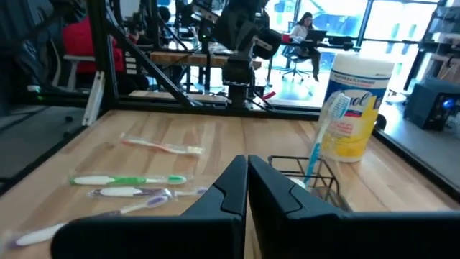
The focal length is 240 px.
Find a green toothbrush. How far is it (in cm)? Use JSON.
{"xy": [93, 180], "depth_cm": 37.8}
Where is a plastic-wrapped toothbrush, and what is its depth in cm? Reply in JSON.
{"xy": [128, 139], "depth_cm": 51.0}
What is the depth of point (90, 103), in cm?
58.5
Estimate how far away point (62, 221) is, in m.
0.305
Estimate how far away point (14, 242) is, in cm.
27.4
